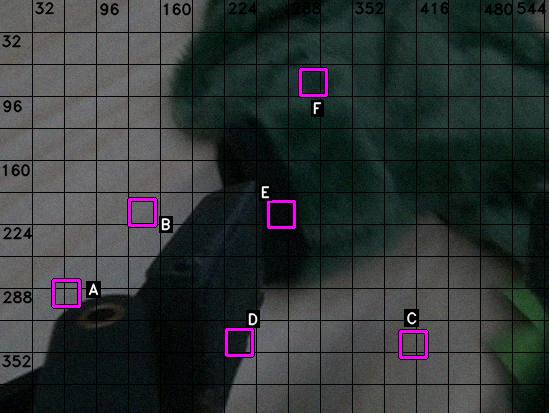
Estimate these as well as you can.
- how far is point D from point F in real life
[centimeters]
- Best guess: 10.0 centimeters.
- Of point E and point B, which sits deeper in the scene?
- It's point B.
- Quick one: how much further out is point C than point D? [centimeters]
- Roughly 6.6 centimeters farther from the camera.
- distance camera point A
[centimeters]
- Point A sits about 16.4 centimeters away.
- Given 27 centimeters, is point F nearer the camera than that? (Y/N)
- Y
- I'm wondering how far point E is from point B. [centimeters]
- Estimated: 5.8 centimeters.
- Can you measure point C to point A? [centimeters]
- Approximately 10.7 centimeters.
